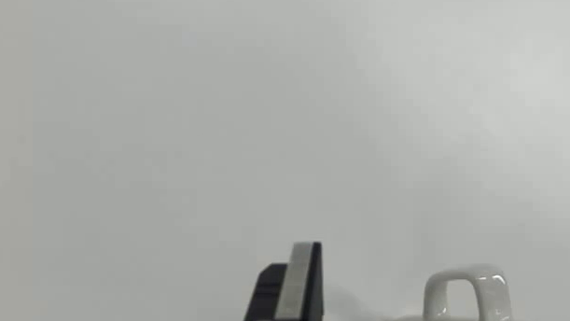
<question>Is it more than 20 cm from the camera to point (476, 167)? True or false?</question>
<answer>true</answer>
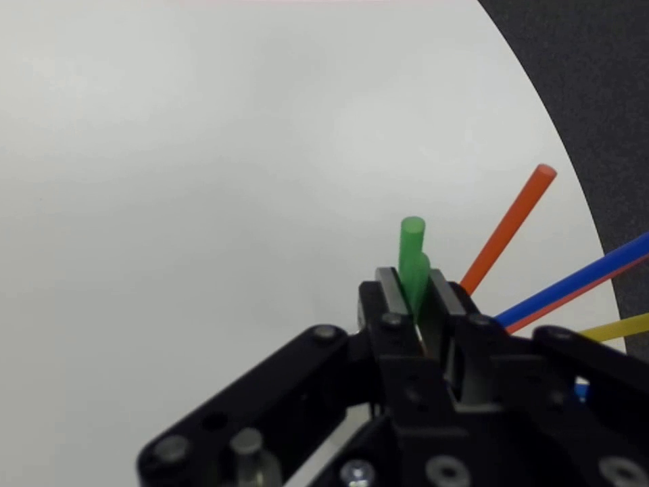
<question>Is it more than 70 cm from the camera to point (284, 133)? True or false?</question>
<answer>false</answer>
